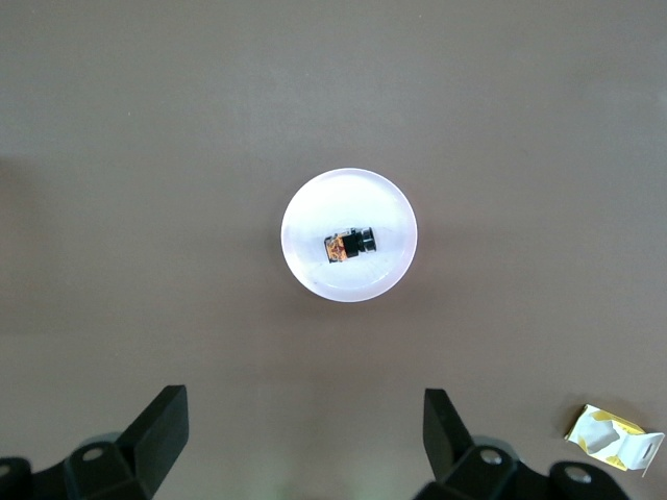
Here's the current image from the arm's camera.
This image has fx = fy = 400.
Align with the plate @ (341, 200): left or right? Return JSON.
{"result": "right"}
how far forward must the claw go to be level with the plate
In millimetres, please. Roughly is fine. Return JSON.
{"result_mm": 404}
